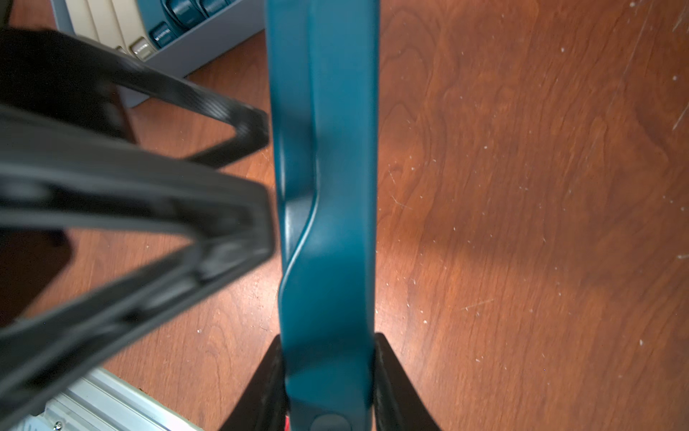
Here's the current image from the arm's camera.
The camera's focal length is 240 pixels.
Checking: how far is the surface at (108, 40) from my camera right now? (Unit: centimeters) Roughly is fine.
about 23 centimeters

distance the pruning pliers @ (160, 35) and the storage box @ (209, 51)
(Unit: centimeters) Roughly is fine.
about 4 centimeters

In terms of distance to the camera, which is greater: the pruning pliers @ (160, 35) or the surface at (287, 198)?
the pruning pliers @ (160, 35)

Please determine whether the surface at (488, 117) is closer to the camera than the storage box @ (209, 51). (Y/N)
Y

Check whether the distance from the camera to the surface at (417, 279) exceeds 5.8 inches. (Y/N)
Y

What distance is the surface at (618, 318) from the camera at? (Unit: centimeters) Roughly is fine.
about 17 centimeters

